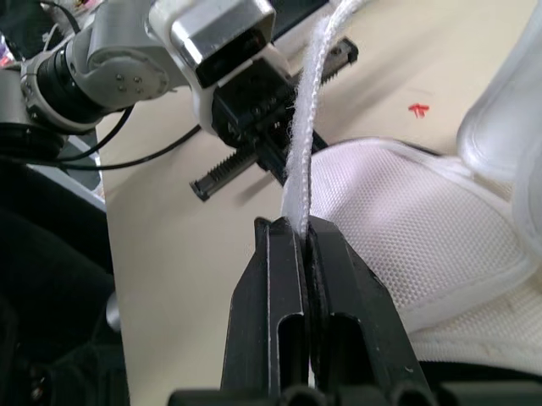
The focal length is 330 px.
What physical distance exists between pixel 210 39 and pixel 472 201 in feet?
0.385

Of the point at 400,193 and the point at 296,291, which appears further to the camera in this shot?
the point at 400,193

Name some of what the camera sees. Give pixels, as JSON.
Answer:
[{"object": "white fabric strap", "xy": [310, 111]}]

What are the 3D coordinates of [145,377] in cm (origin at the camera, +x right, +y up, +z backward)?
(-8.6, -11.7, -22.3)

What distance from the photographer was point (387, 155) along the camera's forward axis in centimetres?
14.0

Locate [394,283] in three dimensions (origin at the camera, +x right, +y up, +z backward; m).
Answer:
(0.036, -0.023, -0.096)

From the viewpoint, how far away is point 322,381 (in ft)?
0.213

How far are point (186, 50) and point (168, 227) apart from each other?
0.601ft

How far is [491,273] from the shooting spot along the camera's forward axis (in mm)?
92

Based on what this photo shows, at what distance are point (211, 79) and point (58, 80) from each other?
0.154m

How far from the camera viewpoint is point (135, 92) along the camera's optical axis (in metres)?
0.236

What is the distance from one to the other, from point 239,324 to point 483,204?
0.307 ft

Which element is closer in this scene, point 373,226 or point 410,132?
point 373,226

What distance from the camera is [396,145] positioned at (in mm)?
148

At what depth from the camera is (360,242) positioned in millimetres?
107

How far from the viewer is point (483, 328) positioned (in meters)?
0.090

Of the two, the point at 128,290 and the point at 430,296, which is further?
the point at 128,290

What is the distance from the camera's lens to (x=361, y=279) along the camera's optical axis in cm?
6.8
